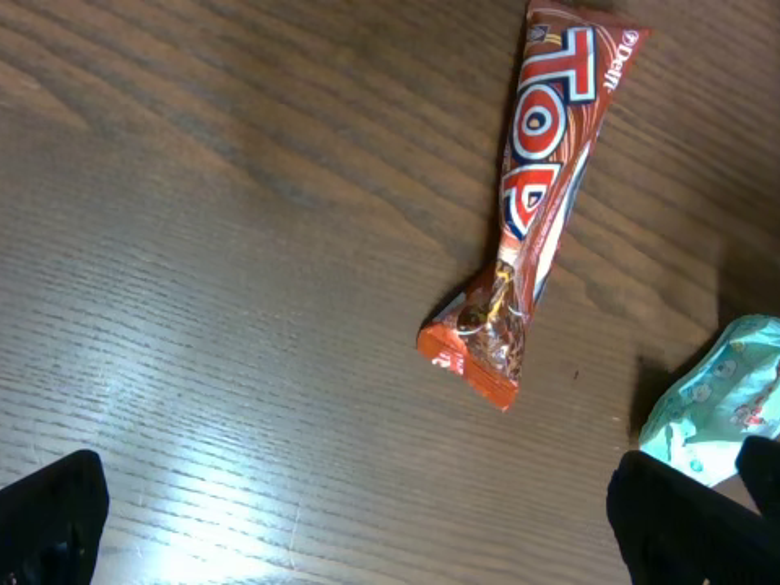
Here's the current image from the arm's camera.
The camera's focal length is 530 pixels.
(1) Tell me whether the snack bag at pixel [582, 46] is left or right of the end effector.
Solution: Right.
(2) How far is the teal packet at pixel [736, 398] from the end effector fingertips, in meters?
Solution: About 0.25m.
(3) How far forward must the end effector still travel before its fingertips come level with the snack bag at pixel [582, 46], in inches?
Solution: About 7in.
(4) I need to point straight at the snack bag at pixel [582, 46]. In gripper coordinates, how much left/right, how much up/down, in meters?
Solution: Right by 0.09m, up by 0.07m.
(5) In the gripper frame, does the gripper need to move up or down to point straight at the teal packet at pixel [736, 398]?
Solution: Down.
